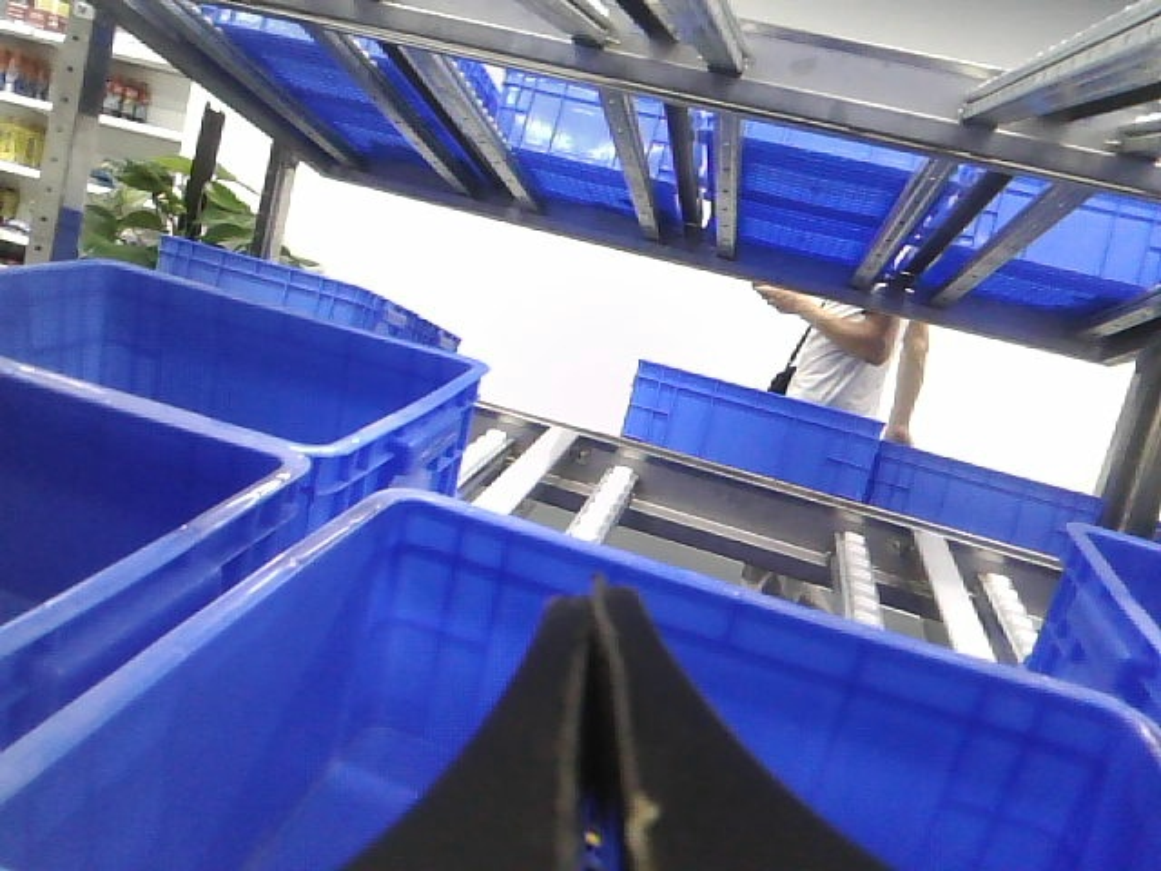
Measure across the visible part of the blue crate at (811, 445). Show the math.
True size ≈ 42.6 cm
Edges: (632, 397), (873, 462)
Apparent size = sqrt((873 - 632)^2 + (462 - 397)^2) = 250 px
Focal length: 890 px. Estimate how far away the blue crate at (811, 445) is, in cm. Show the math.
Distance = focal length * true size / apparent size = 890 * 42.6 / 250 = 151.7 cm
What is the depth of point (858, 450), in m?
1.53
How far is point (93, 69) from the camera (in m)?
1.53
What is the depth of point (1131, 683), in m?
0.58
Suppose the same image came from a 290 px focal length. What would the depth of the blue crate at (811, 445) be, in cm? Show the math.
Distance = focal length * true size / apparent size = 290 * 42.6 / 250 = 49.4 cm
